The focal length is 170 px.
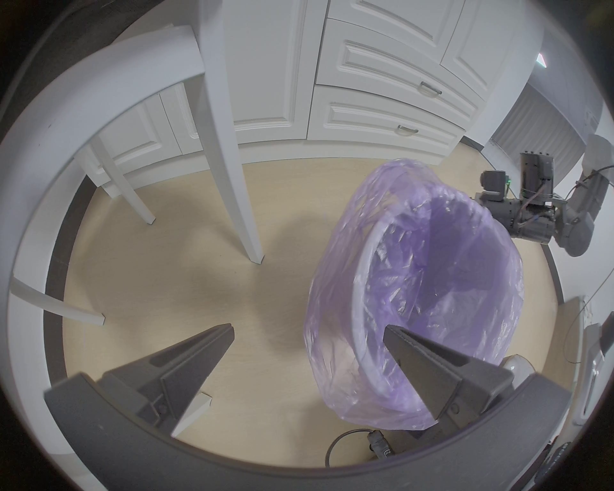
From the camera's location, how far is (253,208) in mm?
442

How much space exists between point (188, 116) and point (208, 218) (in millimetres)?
290

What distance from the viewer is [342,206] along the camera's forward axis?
48.3 cm

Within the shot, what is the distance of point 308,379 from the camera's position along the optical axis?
0.893 ft

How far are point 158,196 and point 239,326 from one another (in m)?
0.497

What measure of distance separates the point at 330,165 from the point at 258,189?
0.911ft

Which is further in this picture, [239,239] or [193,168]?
[193,168]

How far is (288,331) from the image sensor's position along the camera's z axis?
315 mm

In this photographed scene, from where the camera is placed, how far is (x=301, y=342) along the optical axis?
308 mm

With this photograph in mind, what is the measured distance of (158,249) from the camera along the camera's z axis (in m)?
0.353

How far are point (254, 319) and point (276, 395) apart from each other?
0.162 m

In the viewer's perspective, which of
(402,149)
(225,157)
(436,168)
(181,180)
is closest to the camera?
(225,157)

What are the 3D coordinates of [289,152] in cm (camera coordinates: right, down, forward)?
(-6.2, -32.5, 53.1)

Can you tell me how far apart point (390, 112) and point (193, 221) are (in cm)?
70.9

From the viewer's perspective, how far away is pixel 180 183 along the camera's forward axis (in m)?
0.457

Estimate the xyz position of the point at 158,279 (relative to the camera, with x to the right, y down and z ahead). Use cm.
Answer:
(-36.6, 8.3, 32.0)

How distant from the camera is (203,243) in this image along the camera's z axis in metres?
0.379

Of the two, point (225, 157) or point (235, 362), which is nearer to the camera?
point (225, 157)

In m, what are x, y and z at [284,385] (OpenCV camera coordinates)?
(-0.044, 0.272, 0.262)

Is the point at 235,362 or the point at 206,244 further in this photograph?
the point at 206,244

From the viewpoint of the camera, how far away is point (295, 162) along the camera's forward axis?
0.552 m

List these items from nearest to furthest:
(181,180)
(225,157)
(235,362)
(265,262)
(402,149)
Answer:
1. (225,157)
2. (235,362)
3. (265,262)
4. (181,180)
5. (402,149)

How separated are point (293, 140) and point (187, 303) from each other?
1.819 ft
